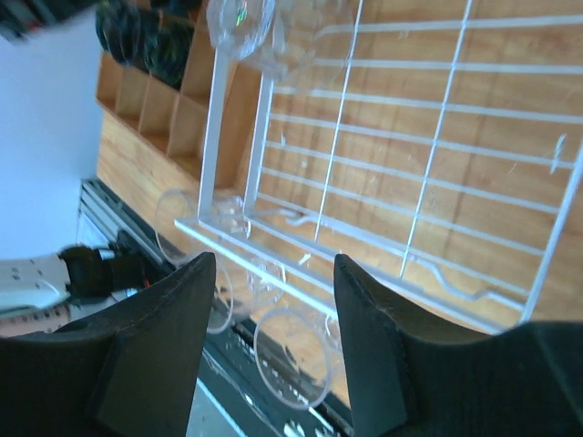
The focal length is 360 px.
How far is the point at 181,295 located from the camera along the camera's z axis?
0.336 feet

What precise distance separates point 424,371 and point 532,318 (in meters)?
0.263

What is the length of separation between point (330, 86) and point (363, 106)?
4.4cm

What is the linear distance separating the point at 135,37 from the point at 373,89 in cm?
35.0

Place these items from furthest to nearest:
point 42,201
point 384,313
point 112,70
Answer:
point 42,201 → point 112,70 → point 384,313

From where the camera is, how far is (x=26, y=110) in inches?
26.04

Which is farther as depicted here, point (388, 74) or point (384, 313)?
point (388, 74)

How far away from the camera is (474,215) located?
278 mm

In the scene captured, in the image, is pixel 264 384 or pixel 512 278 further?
pixel 264 384

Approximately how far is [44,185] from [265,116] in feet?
2.058

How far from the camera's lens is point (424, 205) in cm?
30.3

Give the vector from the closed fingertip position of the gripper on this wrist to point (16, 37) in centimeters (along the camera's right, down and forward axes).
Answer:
(-13.7, -11.4, 3.6)

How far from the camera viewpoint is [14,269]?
477 millimetres

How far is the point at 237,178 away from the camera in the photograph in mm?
456

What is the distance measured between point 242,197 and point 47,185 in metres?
0.543

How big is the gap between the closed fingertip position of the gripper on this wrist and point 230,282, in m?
0.337

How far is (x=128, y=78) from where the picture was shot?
55.7 centimetres

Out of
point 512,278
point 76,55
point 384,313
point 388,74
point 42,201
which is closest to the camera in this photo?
point 384,313

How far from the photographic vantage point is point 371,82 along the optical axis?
327mm

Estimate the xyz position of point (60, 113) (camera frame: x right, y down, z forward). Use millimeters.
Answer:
(-456, -206, 700)

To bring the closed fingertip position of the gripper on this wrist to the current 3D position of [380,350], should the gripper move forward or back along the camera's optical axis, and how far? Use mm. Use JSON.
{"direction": "back", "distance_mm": 73}

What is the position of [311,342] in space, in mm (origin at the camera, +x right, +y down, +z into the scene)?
(25, 141, 393)

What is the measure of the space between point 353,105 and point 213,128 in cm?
13.5

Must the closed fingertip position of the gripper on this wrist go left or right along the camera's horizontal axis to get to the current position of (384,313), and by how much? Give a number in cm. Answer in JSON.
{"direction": "right", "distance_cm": 2.9}

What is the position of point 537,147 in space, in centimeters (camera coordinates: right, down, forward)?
(17.6, -4.9, 24.8)

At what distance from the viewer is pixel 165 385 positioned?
0.090 metres

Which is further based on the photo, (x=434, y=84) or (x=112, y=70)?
(x=112, y=70)
